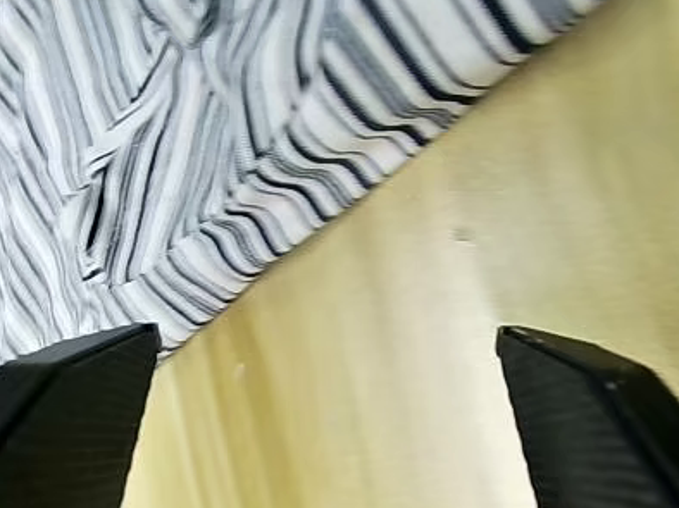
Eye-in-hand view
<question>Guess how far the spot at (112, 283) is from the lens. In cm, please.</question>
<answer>22.0 cm</answer>
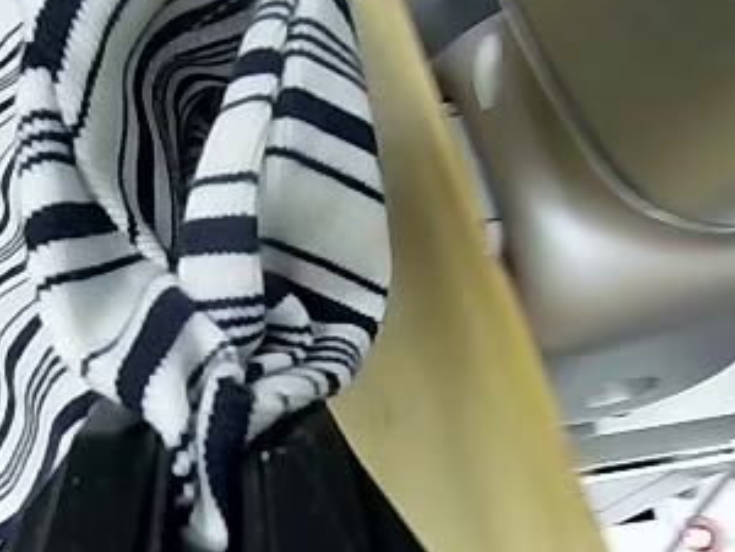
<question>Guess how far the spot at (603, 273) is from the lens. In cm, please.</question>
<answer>20.4 cm</answer>
